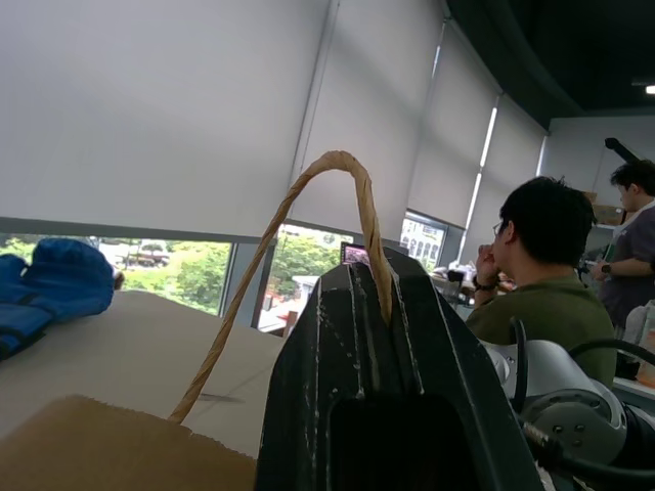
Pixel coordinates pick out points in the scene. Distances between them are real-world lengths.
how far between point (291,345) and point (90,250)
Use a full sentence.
distance from point (291,345) to point (90,250) is roughly 0.633 m
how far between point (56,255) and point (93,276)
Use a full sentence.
distance from point (56,255) to point (93,276) is roughly 0.057 m
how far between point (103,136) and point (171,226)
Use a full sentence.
distance from point (103,136) to point (171,226) is roughly 0.299 m
